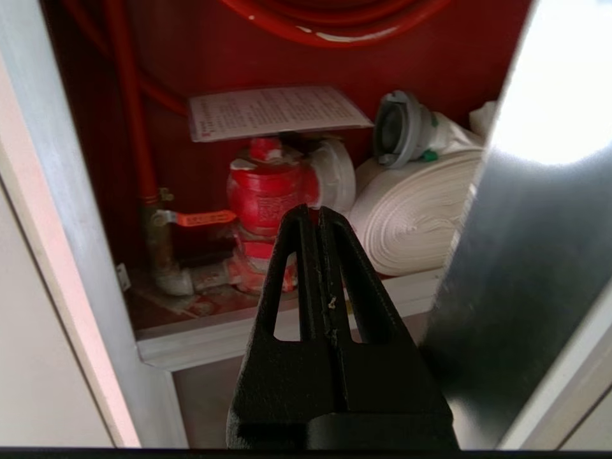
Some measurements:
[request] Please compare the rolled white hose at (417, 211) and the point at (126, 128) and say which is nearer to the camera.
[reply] the point at (126, 128)
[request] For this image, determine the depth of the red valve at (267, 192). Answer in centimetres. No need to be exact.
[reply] about 53 cm
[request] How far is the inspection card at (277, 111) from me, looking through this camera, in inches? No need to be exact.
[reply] about 19 in
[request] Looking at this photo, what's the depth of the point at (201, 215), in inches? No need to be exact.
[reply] about 21 in
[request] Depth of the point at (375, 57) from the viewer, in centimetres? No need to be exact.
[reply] about 61 cm
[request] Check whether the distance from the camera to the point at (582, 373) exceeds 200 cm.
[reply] no
